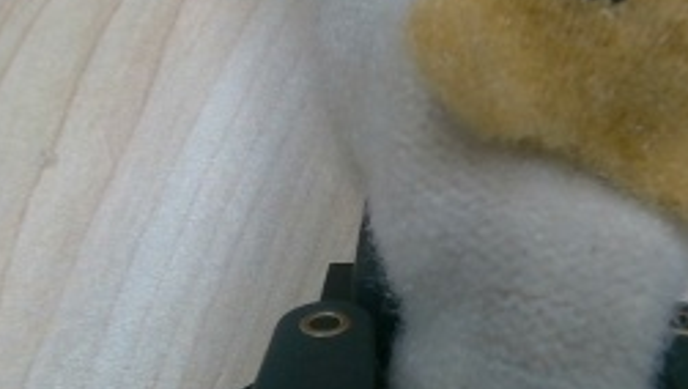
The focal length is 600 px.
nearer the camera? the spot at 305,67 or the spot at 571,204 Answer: spot at 571,204
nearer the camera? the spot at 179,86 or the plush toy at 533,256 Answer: plush toy at 533,256
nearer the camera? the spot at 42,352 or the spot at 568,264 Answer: spot at 568,264
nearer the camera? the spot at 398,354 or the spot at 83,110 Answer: spot at 398,354
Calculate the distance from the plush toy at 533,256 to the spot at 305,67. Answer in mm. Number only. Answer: 88
